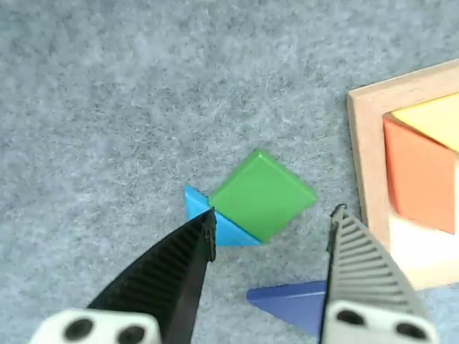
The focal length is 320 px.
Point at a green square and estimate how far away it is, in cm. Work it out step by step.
Position in the image: (262, 192)
Edge pixels: (237, 225), (290, 170)
Size in pixels = √((290 - 237)² + (225 - 170)²) = 76 px
Physical size ≈ 3.6 cm
Depth = focal length × physical size / size in pixels = 320 × 3.6 / 76 = 15.2 cm
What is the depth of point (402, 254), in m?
0.17
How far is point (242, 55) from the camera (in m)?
0.12
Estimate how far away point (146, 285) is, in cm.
8.9
